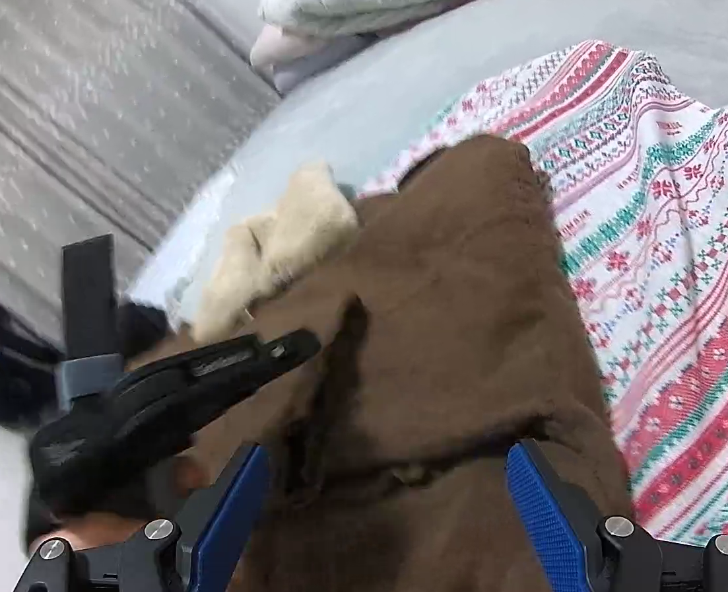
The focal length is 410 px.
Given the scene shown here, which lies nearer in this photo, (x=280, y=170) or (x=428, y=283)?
(x=428, y=283)

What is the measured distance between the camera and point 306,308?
35.0 cm

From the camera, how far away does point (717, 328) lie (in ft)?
0.498

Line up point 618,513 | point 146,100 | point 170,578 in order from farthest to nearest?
point 146,100 > point 618,513 > point 170,578

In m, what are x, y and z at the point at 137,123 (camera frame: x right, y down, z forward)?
(-1.344, -1.050, 1.998)

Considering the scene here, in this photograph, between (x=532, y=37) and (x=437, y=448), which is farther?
(x=532, y=37)

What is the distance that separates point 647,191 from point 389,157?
364mm

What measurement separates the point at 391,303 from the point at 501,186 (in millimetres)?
109

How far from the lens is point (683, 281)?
0.556ft

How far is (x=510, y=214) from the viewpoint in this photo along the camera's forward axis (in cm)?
23.6

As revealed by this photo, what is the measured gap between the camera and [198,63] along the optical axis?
2135mm

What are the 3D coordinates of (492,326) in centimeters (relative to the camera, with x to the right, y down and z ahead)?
(6.9, 1.6, 21.1)

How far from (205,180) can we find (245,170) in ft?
4.424

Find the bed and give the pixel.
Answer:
(686, 14)

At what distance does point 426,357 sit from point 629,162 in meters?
0.216

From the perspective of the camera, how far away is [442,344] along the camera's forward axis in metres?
0.223

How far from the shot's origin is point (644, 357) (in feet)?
0.560

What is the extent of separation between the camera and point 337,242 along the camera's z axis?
0.387 m
